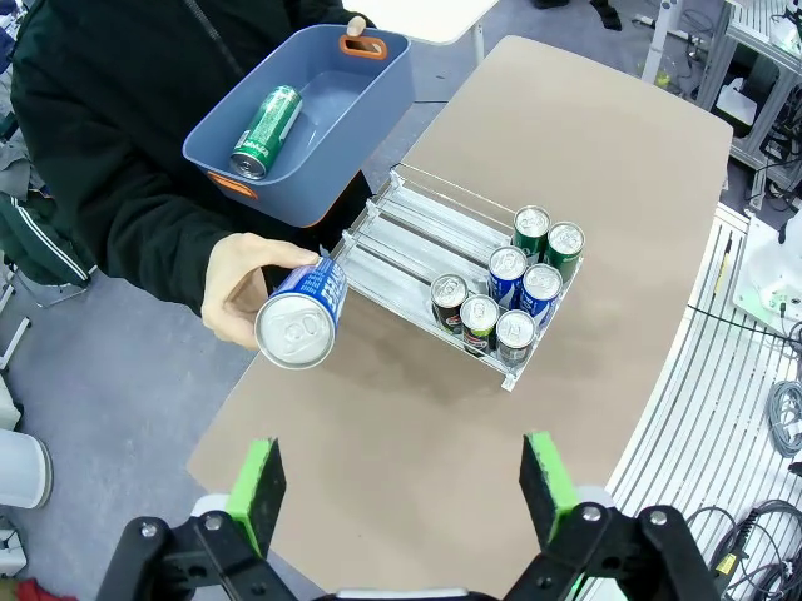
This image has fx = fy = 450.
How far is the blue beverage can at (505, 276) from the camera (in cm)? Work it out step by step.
Actual size ≈ 4.3 cm
Opposite edges: (489, 272), (520, 280)
Apparent size = sqrt((520 - 489)^2 + (280 - 272)^2) = 32 px
Distance from the camera = focal length * actual size / apparent size = 450 * 4.3 / 32 = 60.5 cm
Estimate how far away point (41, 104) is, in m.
0.403
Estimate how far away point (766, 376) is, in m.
0.697
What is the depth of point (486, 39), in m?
2.229
